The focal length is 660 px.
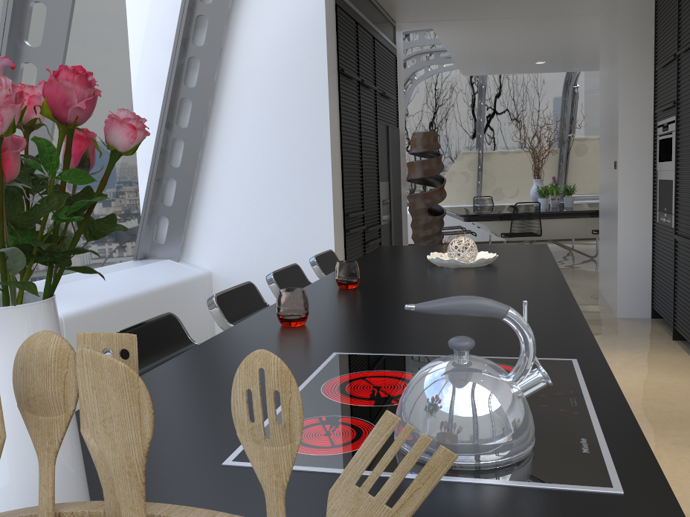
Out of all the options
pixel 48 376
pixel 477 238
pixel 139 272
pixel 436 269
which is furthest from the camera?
pixel 477 238

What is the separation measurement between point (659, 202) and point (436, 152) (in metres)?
3.21

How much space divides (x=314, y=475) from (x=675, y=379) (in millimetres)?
3701

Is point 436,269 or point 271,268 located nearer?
point 436,269

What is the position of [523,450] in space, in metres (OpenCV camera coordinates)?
(0.26, 0.28, 0.97)

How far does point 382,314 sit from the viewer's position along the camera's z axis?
204cm

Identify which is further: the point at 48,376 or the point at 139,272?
the point at 139,272

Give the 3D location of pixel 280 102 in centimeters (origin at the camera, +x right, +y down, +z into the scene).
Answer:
(-46, -112, 469)

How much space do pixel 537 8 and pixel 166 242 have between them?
4288 mm

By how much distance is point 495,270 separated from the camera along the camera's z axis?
2.89 m

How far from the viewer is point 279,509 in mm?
485

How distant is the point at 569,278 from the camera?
312 inches

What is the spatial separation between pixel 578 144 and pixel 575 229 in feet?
11.5

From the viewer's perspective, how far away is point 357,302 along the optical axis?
226 cm

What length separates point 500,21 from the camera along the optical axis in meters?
6.98

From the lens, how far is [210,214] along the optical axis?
195 inches

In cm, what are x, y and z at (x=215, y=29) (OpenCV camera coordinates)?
(-91, -162, 466)

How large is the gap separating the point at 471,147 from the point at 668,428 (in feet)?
31.4

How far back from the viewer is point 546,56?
29.9 feet

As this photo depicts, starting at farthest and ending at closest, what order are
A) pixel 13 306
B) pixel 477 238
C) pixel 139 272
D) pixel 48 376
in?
pixel 477 238 → pixel 139 272 → pixel 13 306 → pixel 48 376

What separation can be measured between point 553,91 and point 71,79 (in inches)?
482

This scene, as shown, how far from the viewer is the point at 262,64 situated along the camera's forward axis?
15.4 feet

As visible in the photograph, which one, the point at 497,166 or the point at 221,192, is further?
the point at 497,166
